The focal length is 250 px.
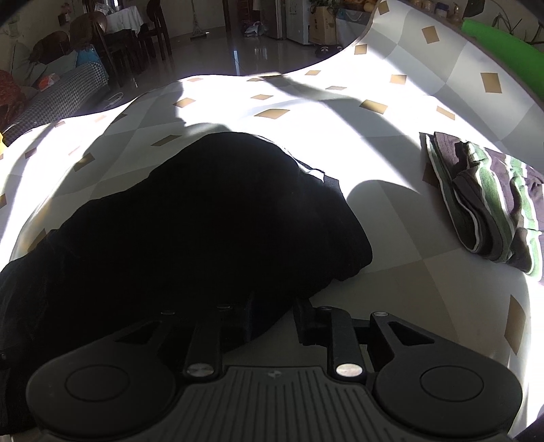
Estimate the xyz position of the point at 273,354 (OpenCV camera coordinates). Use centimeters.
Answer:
(0.0, 7.9, 15.6)

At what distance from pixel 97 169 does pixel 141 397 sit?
0.405 meters

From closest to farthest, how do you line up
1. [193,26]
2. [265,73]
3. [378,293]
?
[378,293]
[265,73]
[193,26]

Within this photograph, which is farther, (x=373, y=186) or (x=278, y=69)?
(x=278, y=69)

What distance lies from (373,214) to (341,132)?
5.90 inches

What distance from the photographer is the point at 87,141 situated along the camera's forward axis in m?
0.442

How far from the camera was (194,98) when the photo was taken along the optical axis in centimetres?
50.4

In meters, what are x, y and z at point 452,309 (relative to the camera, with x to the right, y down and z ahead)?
(0.142, 0.058, 0.157)

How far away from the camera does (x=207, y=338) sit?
0.068m

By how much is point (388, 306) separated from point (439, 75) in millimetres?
575

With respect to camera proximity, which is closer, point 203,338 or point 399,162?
point 203,338

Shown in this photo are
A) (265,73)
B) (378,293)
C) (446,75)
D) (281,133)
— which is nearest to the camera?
(378,293)

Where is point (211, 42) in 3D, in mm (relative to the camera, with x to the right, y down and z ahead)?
(-843, -2665, 2662)

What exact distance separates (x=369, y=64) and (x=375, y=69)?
0.031 metres

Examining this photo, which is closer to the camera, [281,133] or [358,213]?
[358,213]

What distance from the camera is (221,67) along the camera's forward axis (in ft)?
5.391

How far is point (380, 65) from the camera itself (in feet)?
1.719

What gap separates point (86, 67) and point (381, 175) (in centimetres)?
208.6

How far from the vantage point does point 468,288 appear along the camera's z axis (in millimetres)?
165

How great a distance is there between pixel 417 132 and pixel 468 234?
20.6cm

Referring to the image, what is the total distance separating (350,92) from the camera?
1.434 ft

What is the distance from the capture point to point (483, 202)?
190 mm

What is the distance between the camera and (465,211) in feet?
0.630
